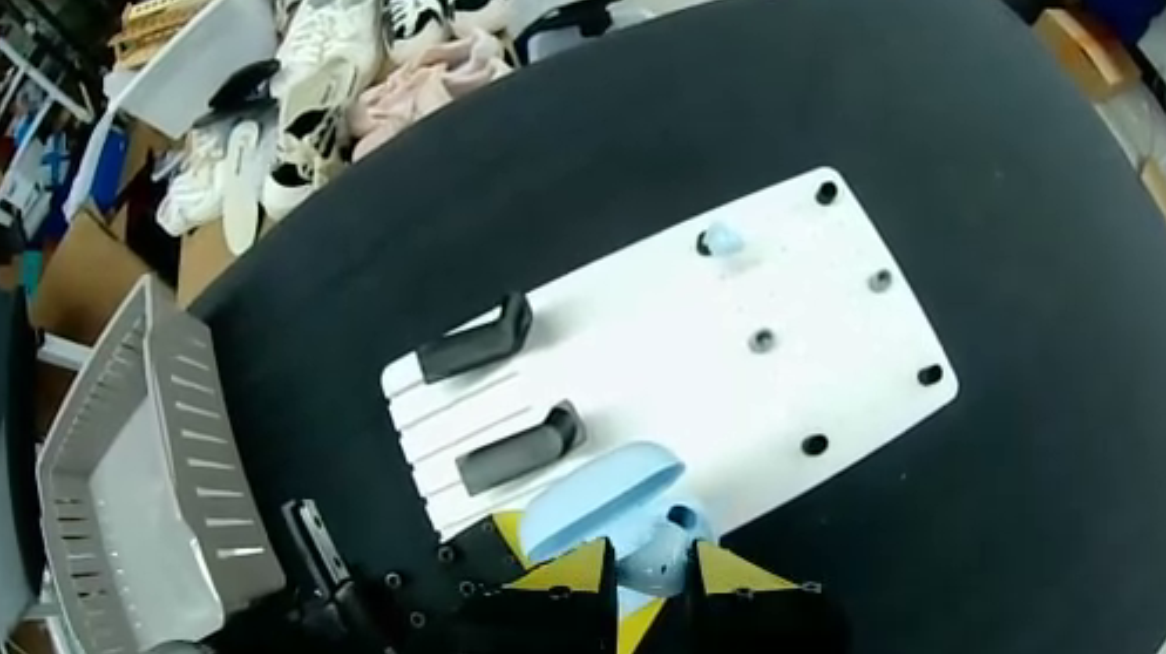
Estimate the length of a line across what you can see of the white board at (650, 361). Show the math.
True size ≈ 15.9 cm
Edge pixels: (600, 261), (734, 529)
Apparent size = sqrt((734 - 600)^2 + (529 - 261)^2) = 300 px
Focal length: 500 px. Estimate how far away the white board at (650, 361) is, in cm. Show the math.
Distance from the camera = focal length * true size / apparent size = 500 * 15.9 / 300 = 26.5 cm
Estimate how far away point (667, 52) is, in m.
0.310
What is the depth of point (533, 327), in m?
0.260
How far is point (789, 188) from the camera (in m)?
0.274
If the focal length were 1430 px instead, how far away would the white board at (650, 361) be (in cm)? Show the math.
Distance from the camera = focal length * true size / apparent size = 1430 * 15.9 / 300 = 75.8 cm
